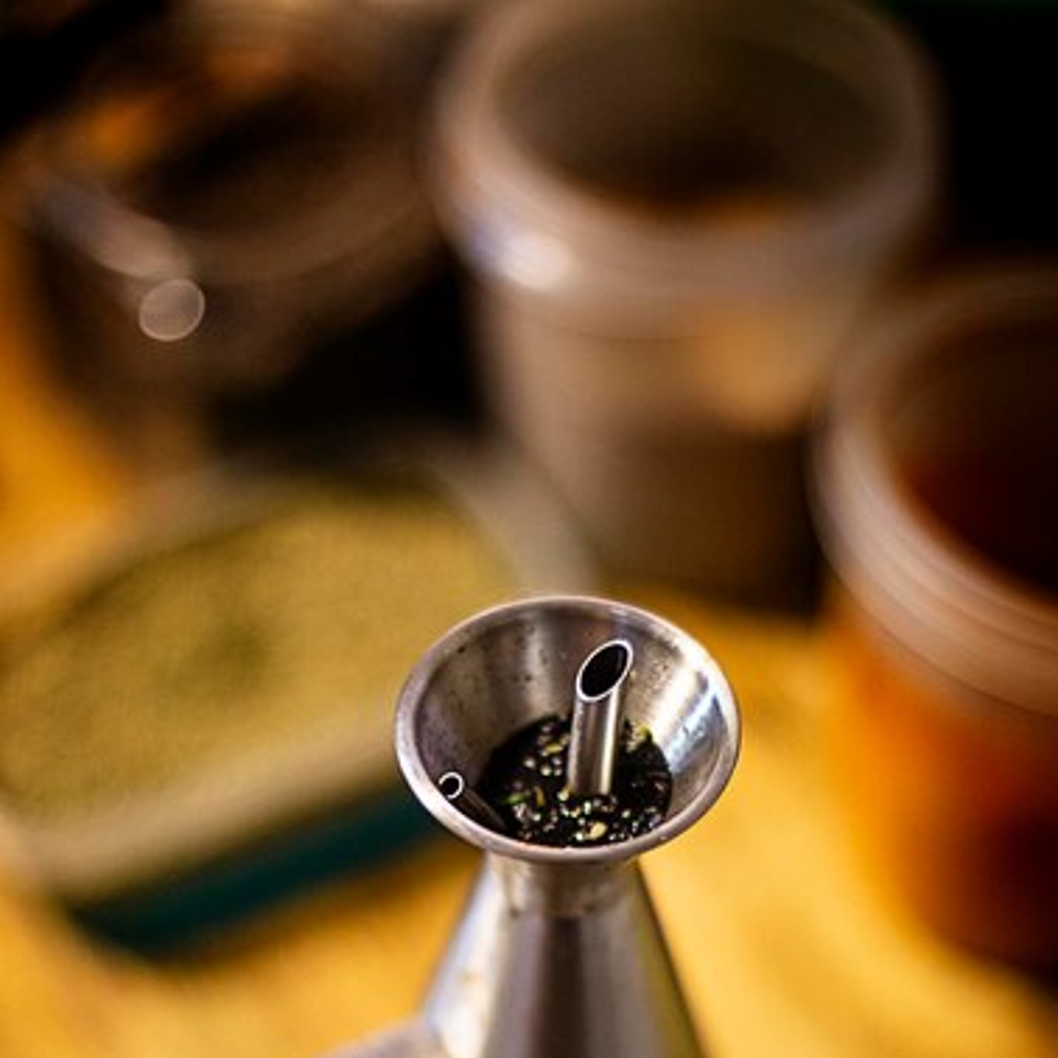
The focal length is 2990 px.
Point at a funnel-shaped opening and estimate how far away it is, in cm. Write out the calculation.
Location: (544, 684)
Edge pixels: (398, 706), (734, 709)
Size in pixels = sqrt((734 - 398)^2 + (709 - 706)^2) = 336 px
Actual size: about 5.8 cm
Distance from the camera = focal length * actual size / size in pixels = 2990 * 5.8 / 336 = 51.6 cm
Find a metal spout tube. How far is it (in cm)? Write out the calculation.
Location: (597, 717)
Edge pixels: (583, 796), (611, 639)
Size in pixels = sqrt((611 - 583)^2 + (796 - 639)^2) = 159 px
Actual size: about 2.7 cm
Distance from the camera = focal length * actual size / size in pixels = 2990 * 2.7 / 159 = 50.8 cm
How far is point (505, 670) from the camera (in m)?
0.526
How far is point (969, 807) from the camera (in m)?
0.737
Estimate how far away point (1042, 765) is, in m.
0.717
